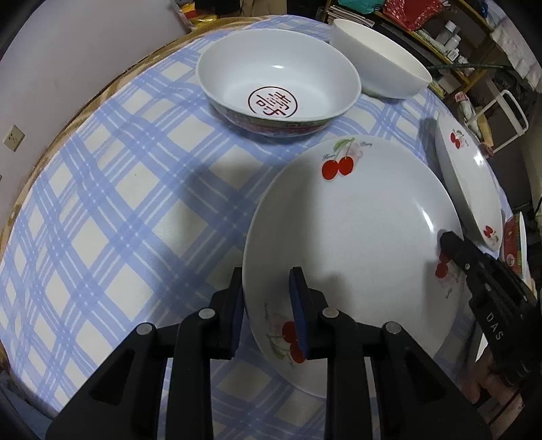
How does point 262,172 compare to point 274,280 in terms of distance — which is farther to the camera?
point 262,172

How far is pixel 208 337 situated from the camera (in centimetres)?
6.7

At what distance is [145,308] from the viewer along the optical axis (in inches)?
4.23

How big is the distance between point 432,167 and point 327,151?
0.14 m

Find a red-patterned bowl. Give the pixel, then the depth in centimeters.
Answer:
(278, 78), 15.4 centimeters

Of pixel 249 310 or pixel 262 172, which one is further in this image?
pixel 262 172

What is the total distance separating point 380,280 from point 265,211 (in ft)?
0.33

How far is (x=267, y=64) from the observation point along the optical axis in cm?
14.4

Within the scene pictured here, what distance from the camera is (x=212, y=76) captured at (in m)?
0.12

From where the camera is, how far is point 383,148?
0.440 feet

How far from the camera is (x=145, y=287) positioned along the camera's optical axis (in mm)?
111

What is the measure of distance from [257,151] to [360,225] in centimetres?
9.2

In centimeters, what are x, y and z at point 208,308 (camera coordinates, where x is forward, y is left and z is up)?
(7.9, 2.5, -3.7)

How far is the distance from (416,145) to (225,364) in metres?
0.26

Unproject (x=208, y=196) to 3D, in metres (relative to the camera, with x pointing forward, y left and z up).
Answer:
(0.133, 0.039, 0.015)

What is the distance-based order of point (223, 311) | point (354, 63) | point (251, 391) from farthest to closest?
point (354, 63), point (251, 391), point (223, 311)

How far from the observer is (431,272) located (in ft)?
0.44

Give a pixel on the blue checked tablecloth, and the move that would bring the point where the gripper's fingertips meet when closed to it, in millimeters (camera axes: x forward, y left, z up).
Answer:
(119, 203), offset (-8, 108, 46)

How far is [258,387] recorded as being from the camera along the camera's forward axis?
0.11 meters
